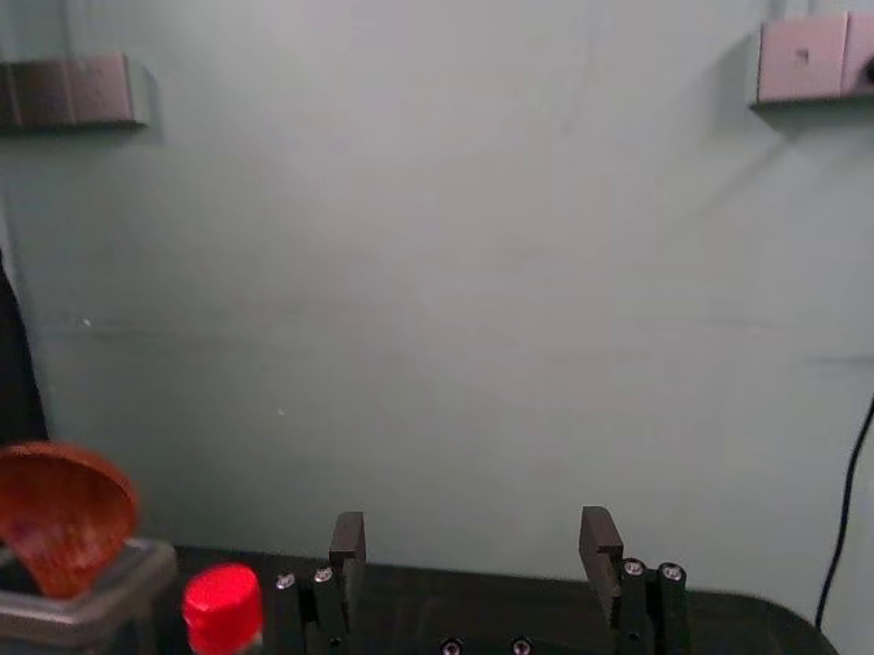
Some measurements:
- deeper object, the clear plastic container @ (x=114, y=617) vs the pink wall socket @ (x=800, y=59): The pink wall socket.
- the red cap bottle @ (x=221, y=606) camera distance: 220 mm.
